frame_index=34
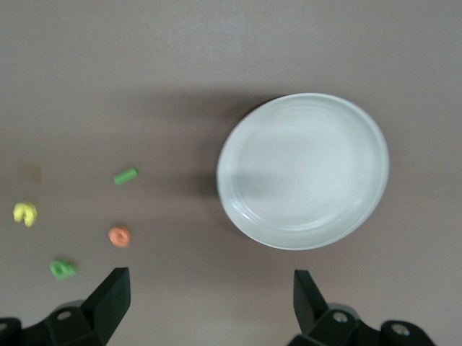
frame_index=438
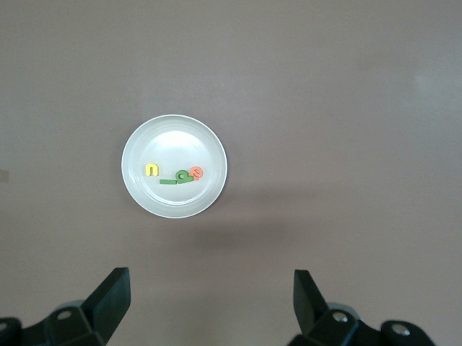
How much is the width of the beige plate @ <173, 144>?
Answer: 0.198 m
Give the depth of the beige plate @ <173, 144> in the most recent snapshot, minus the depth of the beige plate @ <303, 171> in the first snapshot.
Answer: 0.197 m
